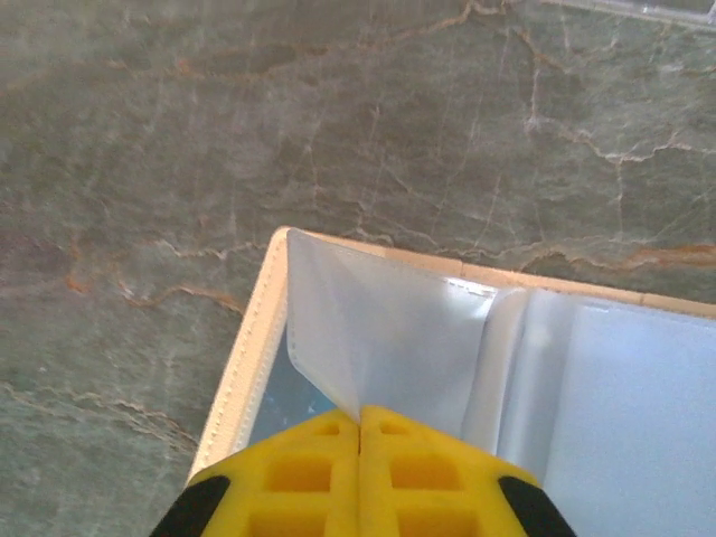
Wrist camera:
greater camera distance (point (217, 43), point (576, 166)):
Point (217, 43).
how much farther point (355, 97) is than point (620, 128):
3 cm.
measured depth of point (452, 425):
11 cm.
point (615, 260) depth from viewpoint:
11 cm.
